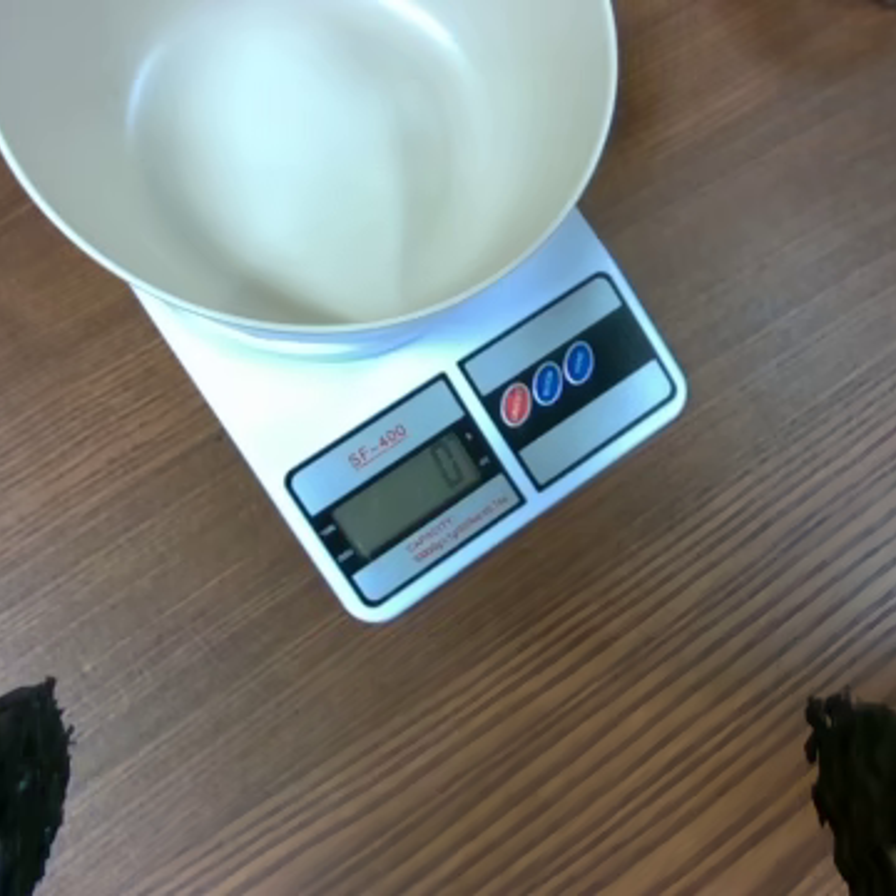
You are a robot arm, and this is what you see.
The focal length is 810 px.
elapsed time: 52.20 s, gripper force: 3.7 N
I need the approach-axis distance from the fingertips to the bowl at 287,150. 8.5 inches
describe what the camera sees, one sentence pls An empty off-white round container sits on a white SF-400 digital scale on a brown wood-grain surface, with dark gripper tips at the lower left and right edges.
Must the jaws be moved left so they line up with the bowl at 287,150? yes
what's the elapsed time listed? 52.20 s
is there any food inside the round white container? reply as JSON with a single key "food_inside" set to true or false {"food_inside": false}
